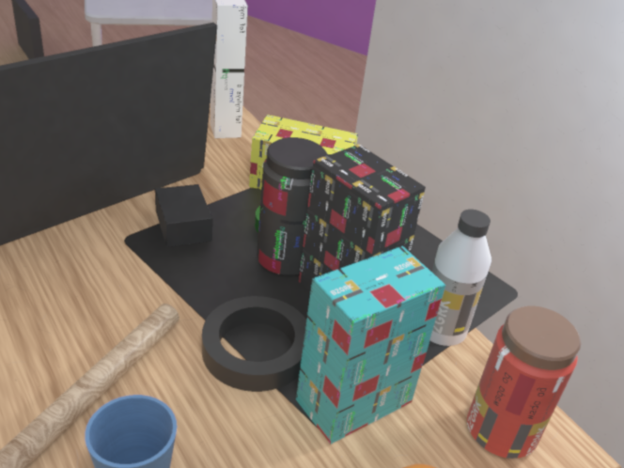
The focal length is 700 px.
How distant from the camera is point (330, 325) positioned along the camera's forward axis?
0.577 meters

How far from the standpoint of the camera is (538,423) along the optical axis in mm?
610

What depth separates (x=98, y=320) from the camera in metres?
0.733

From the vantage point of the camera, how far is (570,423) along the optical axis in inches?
26.95

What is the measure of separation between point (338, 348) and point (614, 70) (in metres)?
0.617

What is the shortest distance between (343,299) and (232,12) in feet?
1.729

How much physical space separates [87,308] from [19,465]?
202mm

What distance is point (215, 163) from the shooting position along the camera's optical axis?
3.266ft

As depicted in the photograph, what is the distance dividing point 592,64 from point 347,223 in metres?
0.495

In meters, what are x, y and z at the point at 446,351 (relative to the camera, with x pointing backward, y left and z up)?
(-0.746, -0.145, -0.126)

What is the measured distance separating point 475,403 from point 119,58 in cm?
51.0

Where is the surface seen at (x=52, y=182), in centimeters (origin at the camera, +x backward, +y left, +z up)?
(-80.3, 29.1, 5.7)

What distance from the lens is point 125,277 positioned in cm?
78.9

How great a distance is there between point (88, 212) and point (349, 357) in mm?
445

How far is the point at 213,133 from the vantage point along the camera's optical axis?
1.053m

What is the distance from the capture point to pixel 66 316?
2.408ft

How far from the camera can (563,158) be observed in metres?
1.047

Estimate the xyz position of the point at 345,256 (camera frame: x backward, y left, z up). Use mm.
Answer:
(-725, -35, -23)
